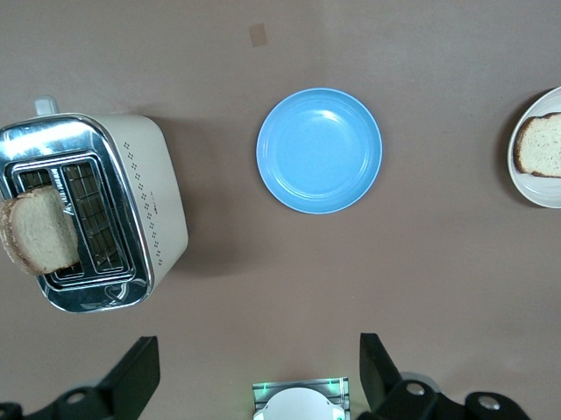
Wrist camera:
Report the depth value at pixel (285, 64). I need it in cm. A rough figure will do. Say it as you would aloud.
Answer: fifty-two centimetres
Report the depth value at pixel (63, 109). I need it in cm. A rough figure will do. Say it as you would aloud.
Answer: fifty-four centimetres
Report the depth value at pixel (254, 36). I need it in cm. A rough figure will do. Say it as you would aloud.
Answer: fifty-one centimetres
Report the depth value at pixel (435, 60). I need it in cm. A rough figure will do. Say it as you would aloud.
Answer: fifty-two centimetres
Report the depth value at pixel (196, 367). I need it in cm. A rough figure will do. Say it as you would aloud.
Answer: sixty-eight centimetres
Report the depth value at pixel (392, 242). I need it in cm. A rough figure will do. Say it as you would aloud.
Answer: sixty centimetres
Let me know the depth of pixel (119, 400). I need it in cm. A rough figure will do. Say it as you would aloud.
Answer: eleven centimetres
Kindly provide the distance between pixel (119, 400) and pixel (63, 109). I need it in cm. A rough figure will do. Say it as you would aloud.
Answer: fifty-seven centimetres
